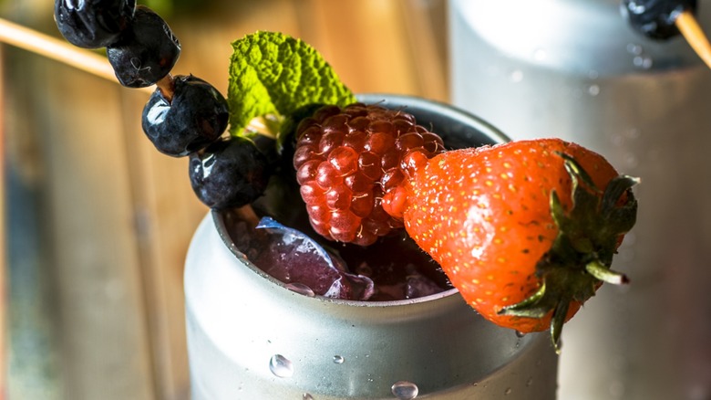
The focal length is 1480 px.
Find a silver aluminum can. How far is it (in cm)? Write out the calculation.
Position in the image: (349, 333)
Edge pixels: (188, 320), (549, 336)
Apparent span = √((549 - 188)² + (336 - 320)²) = 361 px
True span ≈ 6.2 cm
Depth = focal length × true span / apparent span = 1480 × 6.2 / 361 = 25.4 cm
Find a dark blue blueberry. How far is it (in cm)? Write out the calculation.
Position in the image: (185, 117)
Edge pixels: (147, 135), (224, 98)
Apparent span = √((224 - 147)² + (135 - 98)²) = 85 px
True span ≈ 1.5 cm
Depth = focal length × true span / apparent span = 1480 × 1.5 / 85 = 26.1 cm
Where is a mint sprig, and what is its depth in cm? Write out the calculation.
Position in the image: (278, 78)
Edge pixels: (229, 80), (337, 76)
Apparent span = √((337 - 229)² + (80 - 76)²) = 108 px
True span ≈ 2.0 cm
Depth = focal length × true span / apparent span = 1480 × 2.0 / 108 = 27.4 cm
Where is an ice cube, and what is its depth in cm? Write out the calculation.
Position in the image: (304, 263)
Edge pixels: (254, 236), (369, 296)
Apparent span = √((369 - 254)² + (296 - 236)²) = 130 px
True span ≈ 2.3 cm
Depth = focal length × true span / apparent span = 1480 × 2.3 / 130 = 26.2 cm
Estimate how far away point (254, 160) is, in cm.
26.8
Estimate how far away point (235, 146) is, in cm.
26.7
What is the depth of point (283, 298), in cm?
25.1
